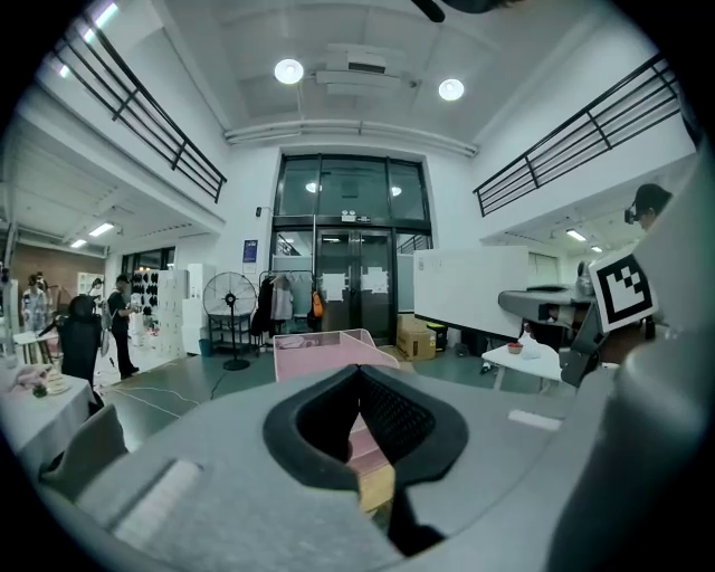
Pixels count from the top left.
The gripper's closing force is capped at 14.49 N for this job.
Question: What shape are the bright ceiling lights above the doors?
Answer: Round

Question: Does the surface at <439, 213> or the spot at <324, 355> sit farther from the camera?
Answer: The surface at <439, 213>.

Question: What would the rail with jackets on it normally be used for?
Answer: It is normally used for hanging up clothes.

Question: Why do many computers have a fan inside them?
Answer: The fan moves air over the parts to keep them from overheating.

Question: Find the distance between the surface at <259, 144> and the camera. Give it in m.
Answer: Approx. 3.07 meters.

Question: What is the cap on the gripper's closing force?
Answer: The closing force is capped at 14.49 N.

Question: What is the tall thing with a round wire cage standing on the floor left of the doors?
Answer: A pedestal fan

